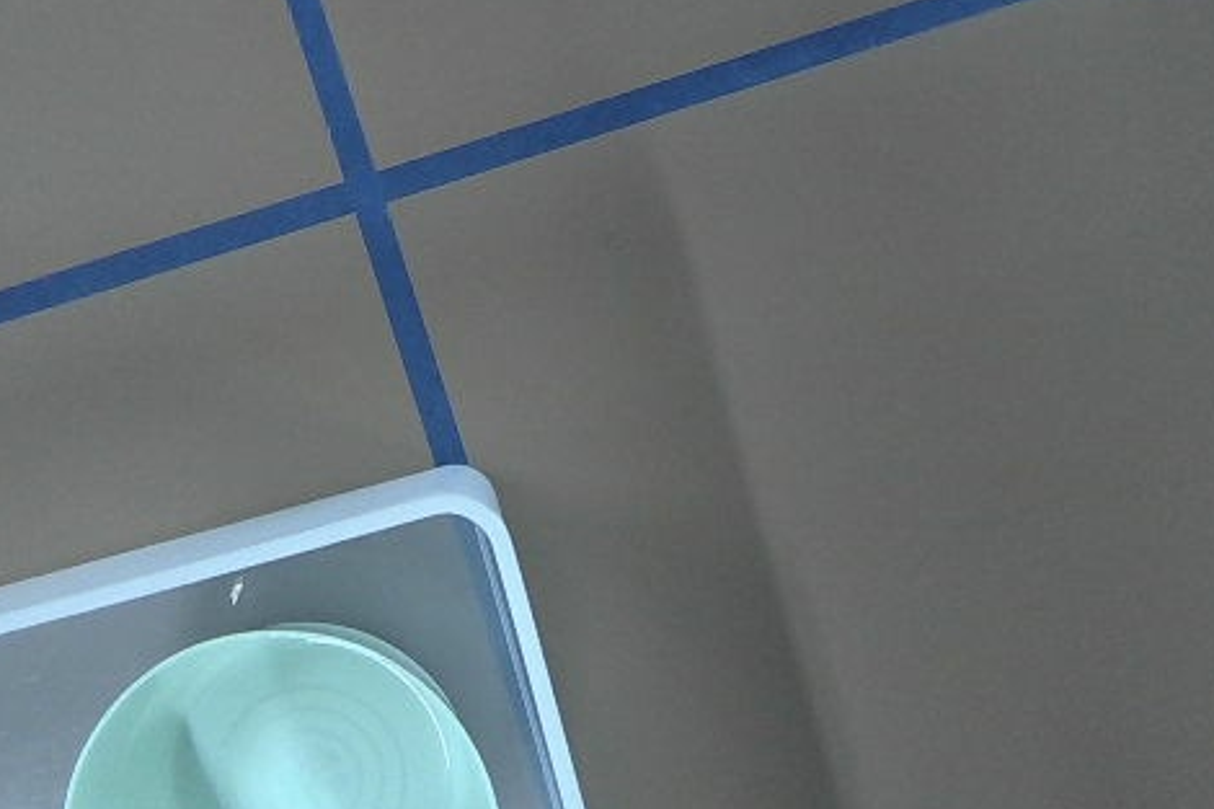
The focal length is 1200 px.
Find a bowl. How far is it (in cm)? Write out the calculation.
Location: (288, 792)
Endpoints: (76, 770), (486, 770)
Size in pixels = 486 - 76 = 410 px
Physical size ≈ 12.2 cm
Distance from the camera = focal length × physical size / size in pixels = 1200 × 12.2 / 410 = 35.7 cm
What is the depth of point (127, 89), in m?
0.364
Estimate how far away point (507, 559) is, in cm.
36.3
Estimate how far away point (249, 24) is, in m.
0.363
